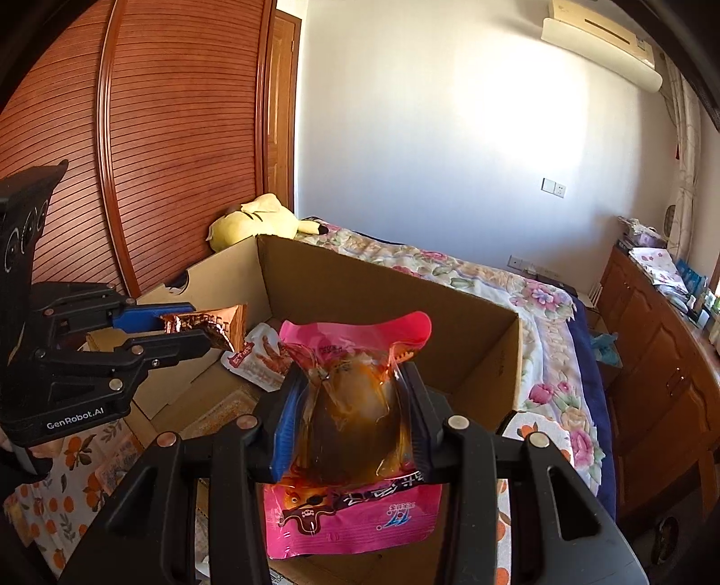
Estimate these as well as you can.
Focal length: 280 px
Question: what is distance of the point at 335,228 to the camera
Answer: Roughly 50.9 inches.

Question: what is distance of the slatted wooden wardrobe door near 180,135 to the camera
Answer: Roughly 25.9 inches.

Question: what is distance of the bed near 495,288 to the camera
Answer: Roughly 39.1 inches.

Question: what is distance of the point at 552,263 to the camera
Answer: Roughly 59.4 inches.

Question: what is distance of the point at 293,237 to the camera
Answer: Roughly 43.3 inches.

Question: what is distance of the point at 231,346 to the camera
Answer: Roughly 6.1 inches.

